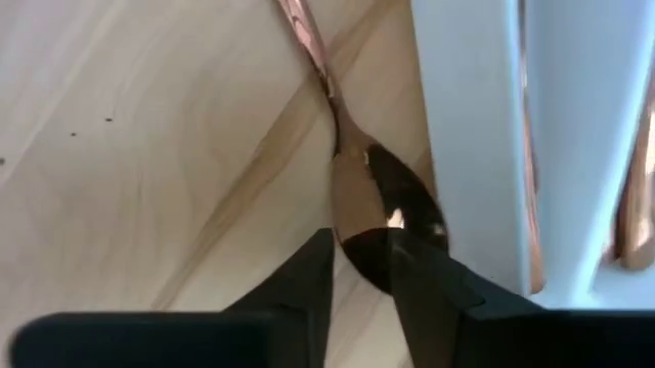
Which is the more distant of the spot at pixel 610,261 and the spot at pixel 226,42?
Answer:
The spot at pixel 610,261.
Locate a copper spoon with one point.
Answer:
352,194
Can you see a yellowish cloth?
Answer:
No.
